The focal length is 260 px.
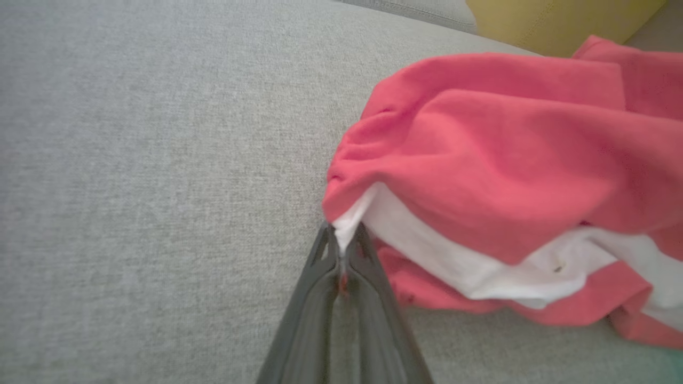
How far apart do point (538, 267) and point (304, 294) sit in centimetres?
8.4

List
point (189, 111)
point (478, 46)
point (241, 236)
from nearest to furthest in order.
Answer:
point (241, 236) → point (189, 111) → point (478, 46)

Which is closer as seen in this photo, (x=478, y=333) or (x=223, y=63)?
(x=478, y=333)

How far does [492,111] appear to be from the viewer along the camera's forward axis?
0.281 ft

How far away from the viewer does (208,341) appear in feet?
0.273

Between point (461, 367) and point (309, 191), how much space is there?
3.78 inches

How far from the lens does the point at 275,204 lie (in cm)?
11.2

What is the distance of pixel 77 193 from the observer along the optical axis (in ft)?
0.309

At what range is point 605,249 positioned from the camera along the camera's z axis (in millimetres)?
95

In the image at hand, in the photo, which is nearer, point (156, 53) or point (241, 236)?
point (241, 236)

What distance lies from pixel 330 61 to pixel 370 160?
12.0cm

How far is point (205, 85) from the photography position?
139 mm

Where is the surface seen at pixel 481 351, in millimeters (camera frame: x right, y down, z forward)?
(58, 61, 106)

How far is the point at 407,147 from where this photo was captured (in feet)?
0.323

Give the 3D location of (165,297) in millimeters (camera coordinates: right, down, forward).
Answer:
(-59, 32, 86)

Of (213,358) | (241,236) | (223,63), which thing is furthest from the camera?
(223,63)

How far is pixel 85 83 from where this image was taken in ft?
0.399

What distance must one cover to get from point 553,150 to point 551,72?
1.40 inches

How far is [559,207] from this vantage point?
0.242 ft

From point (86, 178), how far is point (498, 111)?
15.4 centimetres

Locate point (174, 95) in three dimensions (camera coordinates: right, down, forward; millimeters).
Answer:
(-85, -55, 130)

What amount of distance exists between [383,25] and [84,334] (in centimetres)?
30.7

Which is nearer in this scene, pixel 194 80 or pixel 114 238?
pixel 114 238
